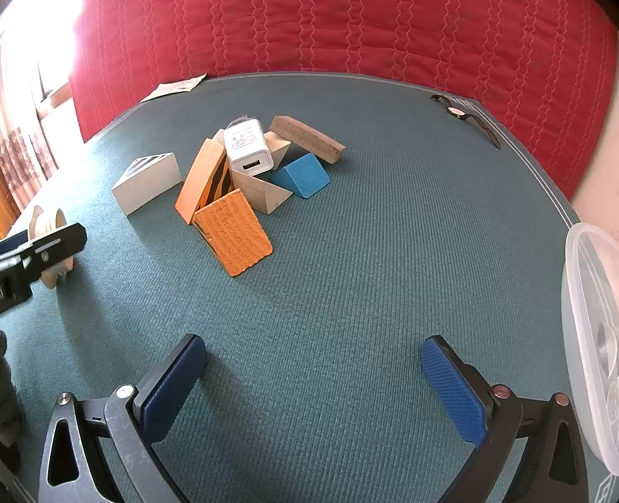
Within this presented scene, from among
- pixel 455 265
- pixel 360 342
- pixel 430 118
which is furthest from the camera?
pixel 430 118

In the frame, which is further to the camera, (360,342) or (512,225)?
(512,225)

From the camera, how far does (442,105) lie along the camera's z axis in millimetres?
348

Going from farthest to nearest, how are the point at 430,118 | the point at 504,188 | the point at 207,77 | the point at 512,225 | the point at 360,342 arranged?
1. the point at 207,77
2. the point at 430,118
3. the point at 504,188
4. the point at 512,225
5. the point at 360,342

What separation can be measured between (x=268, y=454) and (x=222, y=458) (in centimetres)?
2.1

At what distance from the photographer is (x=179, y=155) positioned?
0.23 metres

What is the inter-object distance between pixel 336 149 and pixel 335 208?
53mm

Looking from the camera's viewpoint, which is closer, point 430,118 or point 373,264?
point 373,264

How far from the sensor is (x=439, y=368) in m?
0.08

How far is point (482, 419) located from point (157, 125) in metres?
0.45

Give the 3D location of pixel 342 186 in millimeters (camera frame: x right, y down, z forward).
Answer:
(25, -49, 186)

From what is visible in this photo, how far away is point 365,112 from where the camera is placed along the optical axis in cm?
29.1

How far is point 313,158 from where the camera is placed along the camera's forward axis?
18.0cm

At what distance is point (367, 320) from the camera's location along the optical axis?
120 mm

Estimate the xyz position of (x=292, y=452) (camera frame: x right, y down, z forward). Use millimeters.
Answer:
(-7, 82, 81)

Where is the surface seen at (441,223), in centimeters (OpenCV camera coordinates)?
(9.4, -2.0, 16.4)

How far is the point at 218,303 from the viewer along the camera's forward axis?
4.95 inches

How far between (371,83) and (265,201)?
0.40m

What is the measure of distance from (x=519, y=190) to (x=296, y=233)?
9.70 inches

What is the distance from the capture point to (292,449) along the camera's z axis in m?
0.08

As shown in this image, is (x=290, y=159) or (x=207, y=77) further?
(x=207, y=77)

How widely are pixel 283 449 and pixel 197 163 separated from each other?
0.592 feet

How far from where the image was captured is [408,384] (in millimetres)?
99
